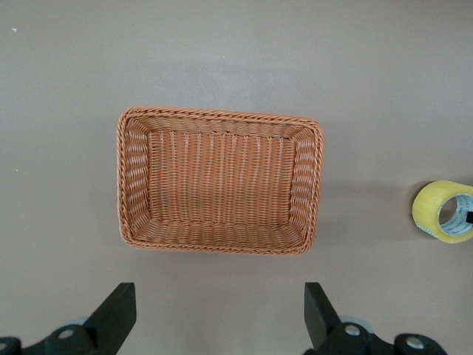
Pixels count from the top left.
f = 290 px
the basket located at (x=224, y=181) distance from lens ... 543 mm
